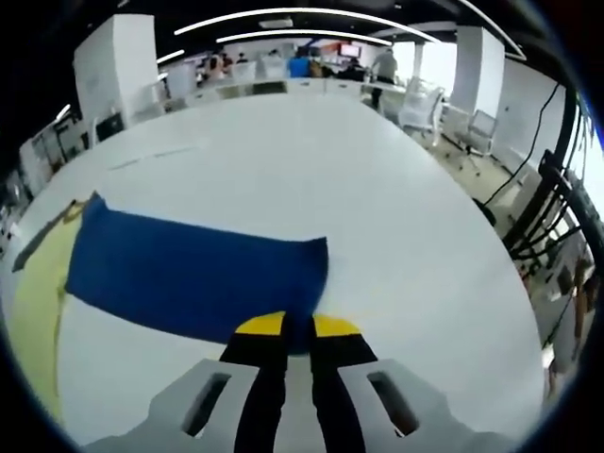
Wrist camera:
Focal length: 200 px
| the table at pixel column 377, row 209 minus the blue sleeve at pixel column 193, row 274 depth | 6 centimetres |
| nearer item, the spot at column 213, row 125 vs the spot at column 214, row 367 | The spot at column 214, row 367 |
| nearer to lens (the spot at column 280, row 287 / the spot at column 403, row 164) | The spot at column 280, row 287 |
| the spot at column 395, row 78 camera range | 319 centimetres |
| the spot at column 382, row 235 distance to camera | 17 centimetres |
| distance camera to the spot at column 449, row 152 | 237 centimetres |
